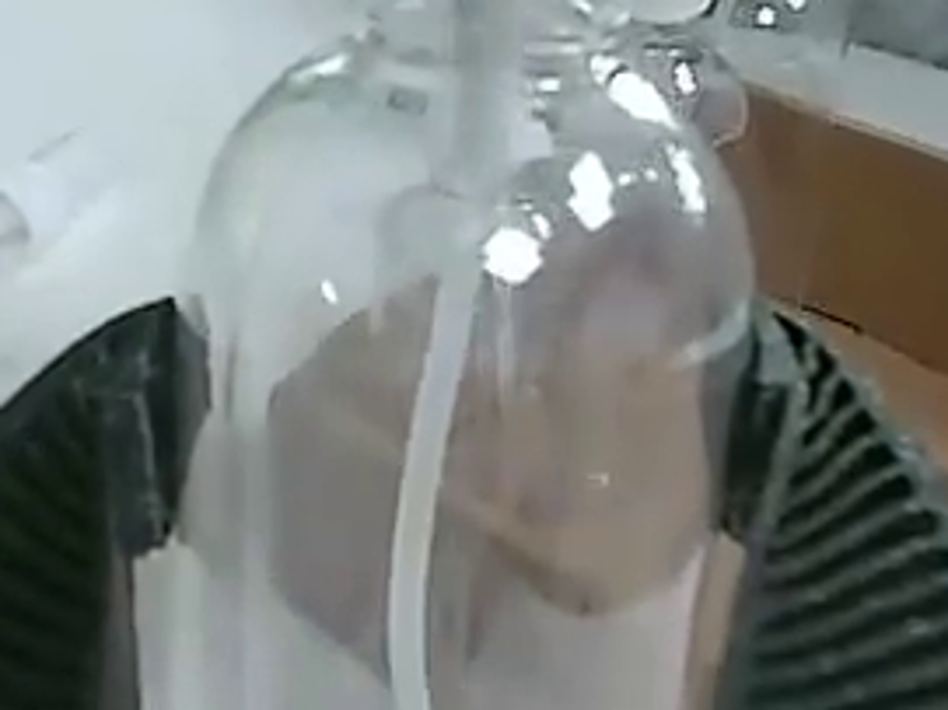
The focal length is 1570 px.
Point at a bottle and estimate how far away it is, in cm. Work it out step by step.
Position in the image: (470, 285)
Opposite edges: (190, 461), (718, 483)
Span in pixels = sqrt((718 - 190)**2 + (483 - 461)**2) = 528 px
Actual span ~ 4.1 cm
Distance = focal length * actual span / span in pixels = 1570 * 4.1 / 528 = 12.2 cm
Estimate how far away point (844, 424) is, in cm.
11.2
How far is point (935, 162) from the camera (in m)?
0.324
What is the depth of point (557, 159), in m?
0.112
